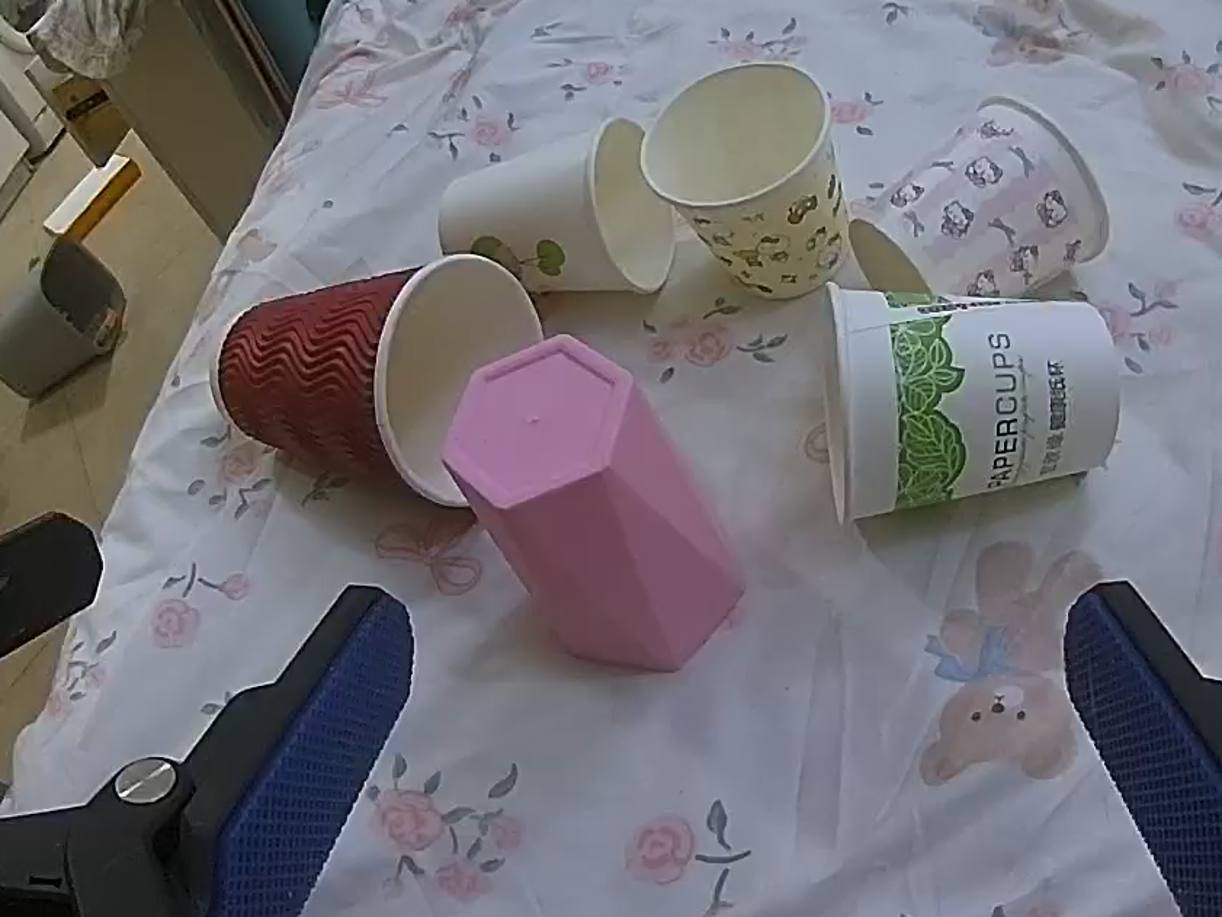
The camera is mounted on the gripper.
Question: Would you say the green-printed cup at column 978, row 403 is narrower than 0.084 m? (Y/N)
Answer: Y

Question: In image coordinates, is the pink-patterned cup at column 1007, row 207 located right or left of the yellow cup at column 753, row 185?
Answer: right

Question: Which direction in the image, down or up, should the pink-patterned cup at column 1007, row 207 be moved toward the pink cup at column 600, row 519?
Answer: down

